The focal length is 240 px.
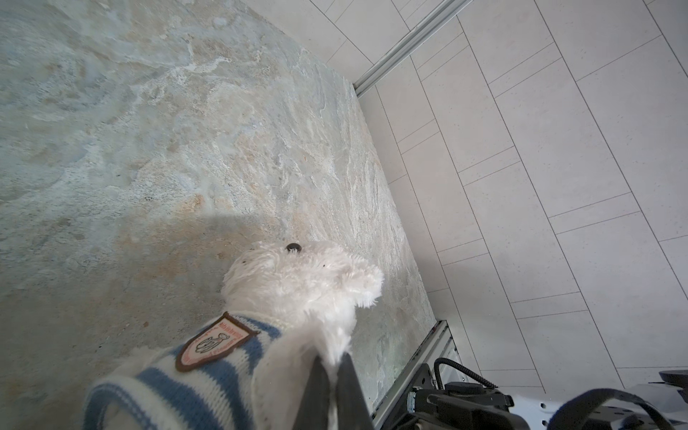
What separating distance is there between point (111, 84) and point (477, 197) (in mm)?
721

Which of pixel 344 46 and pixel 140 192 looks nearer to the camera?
pixel 140 192

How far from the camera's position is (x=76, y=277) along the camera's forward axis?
0.178 meters

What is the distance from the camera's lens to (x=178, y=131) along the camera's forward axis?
0.274 meters

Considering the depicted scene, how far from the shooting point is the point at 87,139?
21.0 centimetres

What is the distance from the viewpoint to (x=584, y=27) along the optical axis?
499 mm

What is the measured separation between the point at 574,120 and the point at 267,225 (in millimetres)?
672

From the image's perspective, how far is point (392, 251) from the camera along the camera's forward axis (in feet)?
1.930

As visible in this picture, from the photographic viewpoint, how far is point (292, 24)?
0.546 m

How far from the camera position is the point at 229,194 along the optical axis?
0.976 feet

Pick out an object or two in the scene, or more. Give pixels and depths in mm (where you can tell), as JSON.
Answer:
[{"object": "striped shirt", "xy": [178, 387]}, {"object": "teddy bear", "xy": [297, 283], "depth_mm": 176}]

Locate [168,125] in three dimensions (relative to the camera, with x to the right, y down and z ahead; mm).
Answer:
(-183, -108, 268)

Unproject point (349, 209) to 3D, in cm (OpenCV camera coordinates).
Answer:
(3.6, -3.6, 50.0)

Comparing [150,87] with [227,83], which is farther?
[227,83]

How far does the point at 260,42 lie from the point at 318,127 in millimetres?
175

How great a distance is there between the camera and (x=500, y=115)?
0.591 metres

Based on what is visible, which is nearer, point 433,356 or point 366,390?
point 366,390

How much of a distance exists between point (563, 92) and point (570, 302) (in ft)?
1.418
